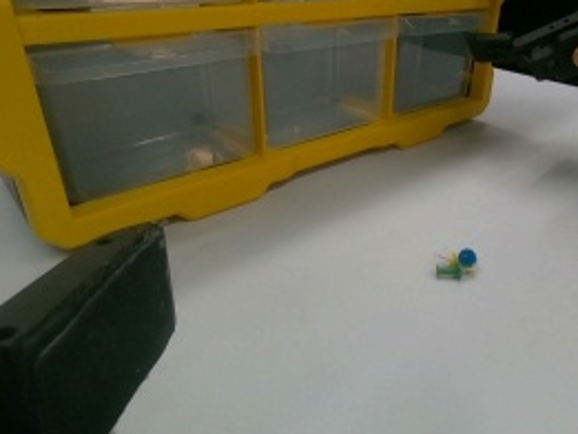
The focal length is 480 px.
The surface at [289, 393] appears at a camera distance of 19.1 cm.
From the viewpoint of this photo, the surface at [481, 78] is 43.3 cm away.
The distance of the surface at [277, 282] from the surface at [481, 78] is about 31.0 cm.
In this photo, of the surface at [548, 58] and the surface at [428, 56], the one closer to the camera is the surface at [548, 58].
